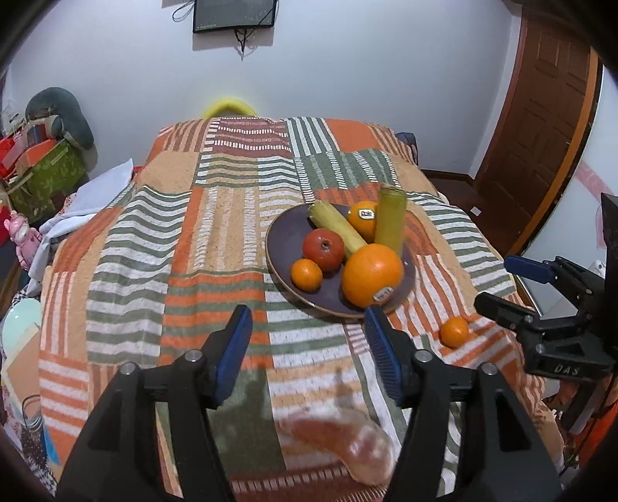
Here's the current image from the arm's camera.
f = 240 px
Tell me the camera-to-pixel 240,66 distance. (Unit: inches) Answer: In this image, the depth of pixel 240,66 is roughly 36 inches.
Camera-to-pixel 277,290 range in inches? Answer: The distance from the camera to pixel 277,290 is 10 inches.
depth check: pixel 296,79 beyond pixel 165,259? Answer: Yes
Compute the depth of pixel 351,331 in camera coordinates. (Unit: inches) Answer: Measured from the camera, pixel 351,331 is 9 inches away.
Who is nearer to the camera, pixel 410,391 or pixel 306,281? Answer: In the comparison between pixel 410,391 and pixel 306,281, the closer to the camera is pixel 410,391.
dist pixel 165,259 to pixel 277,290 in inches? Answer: The Euclidean distance from pixel 165,259 to pixel 277,290 measures 6 inches.
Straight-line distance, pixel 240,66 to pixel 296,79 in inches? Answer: In the real scene, pixel 240,66 and pixel 296,79 are separated by 12 inches, point to point.
